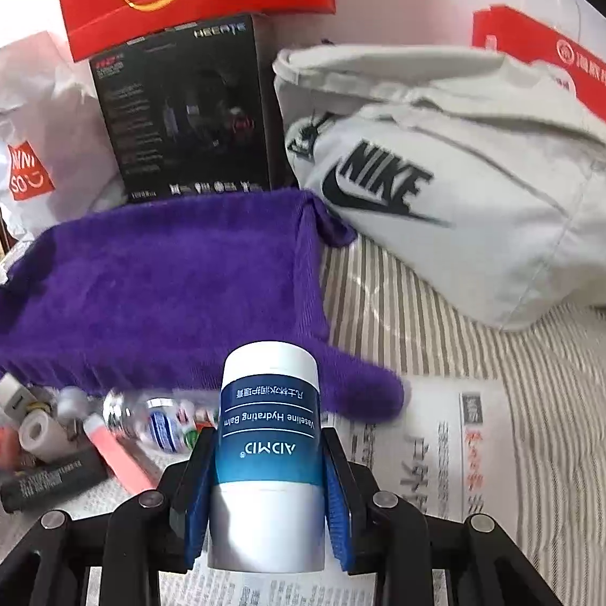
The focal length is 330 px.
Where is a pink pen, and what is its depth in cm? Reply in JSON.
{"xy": [125, 468], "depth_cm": 16.7}
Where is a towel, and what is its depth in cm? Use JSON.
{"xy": [143, 296], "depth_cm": 26.7}
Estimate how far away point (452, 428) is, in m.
0.165
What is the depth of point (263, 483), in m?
0.084
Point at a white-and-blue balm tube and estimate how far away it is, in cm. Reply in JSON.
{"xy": [268, 466], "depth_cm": 8.6}
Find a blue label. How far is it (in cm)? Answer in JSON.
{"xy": [268, 434], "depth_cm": 9.1}
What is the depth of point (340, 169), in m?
0.258
